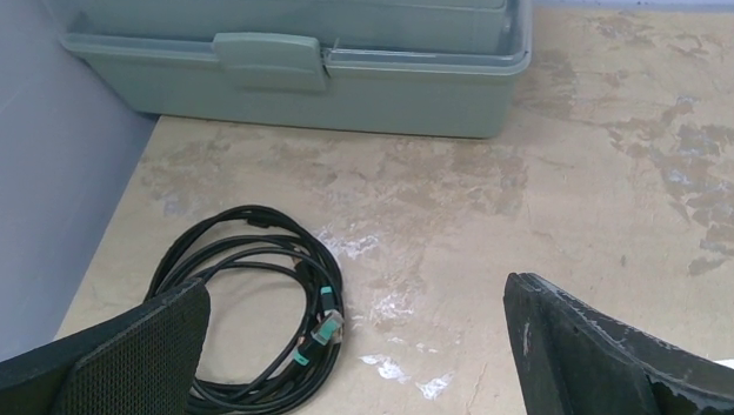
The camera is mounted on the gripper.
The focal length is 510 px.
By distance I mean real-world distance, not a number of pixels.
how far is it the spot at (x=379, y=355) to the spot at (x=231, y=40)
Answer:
about 11.0 inches
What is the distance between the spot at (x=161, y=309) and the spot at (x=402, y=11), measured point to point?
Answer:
about 12.7 inches
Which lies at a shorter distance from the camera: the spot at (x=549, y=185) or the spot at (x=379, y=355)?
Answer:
the spot at (x=379, y=355)
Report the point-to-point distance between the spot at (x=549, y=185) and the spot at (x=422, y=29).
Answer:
about 7.4 inches
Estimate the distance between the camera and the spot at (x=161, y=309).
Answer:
about 4.6 inches
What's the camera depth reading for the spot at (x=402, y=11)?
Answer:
about 14.9 inches
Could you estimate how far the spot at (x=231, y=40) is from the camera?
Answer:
about 16.1 inches
